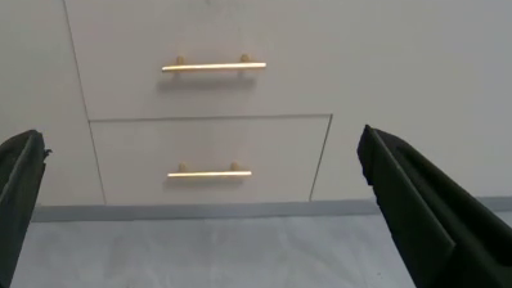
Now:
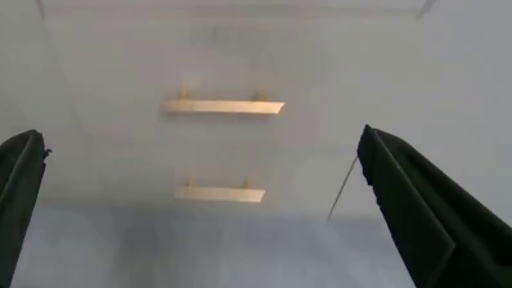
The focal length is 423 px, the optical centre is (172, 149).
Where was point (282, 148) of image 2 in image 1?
[264, 121]
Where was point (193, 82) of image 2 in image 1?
[188, 52]
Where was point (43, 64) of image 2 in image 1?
[56, 40]
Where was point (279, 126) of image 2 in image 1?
[263, 97]
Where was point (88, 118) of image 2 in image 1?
[91, 99]
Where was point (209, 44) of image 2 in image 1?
[201, 11]
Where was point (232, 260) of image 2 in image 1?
[226, 248]
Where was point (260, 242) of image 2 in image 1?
[250, 229]
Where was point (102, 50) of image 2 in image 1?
[110, 21]
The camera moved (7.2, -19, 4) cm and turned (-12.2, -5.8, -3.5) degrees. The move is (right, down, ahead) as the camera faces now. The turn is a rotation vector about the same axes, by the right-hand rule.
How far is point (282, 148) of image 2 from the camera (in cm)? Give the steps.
Match in image 1: (264, 121)
Lens distortion: small
With the camera's turn undone = (264, 121) rotated by (12.2, 5.8, 3.5) degrees = (319, 33)
Parallax in y = 33 - 148 = -115 px
Pixels from centre = 33 - 149 = -116 px
Depth = (focal length × move down - pixels from centre × move ahead) / parallax = (423 × (-19) - (-116) × 4) / (-115) = (-8037 - (-464)) / (-115) = -7573 / (-115) = 65.9 cm
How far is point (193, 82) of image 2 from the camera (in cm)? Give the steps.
Match in image 1: (188, 52)
Lens distortion: small
With the camera's turn undone = (188, 52) rotated by (12.2, 5.8, 3.5) degrees = (244, -48)
Parallax in y = -48 - 82 = -130 px
Pixels from centre = -48 - 149 = -197 px
Depth = (focal length × move down - pixels from centre × move ahead) / parallax = (423 × (-19) - (-197) × 4) / (-130) = (-8037 - (-788)) / (-130) = -7249 / (-130) = 55.8 cm
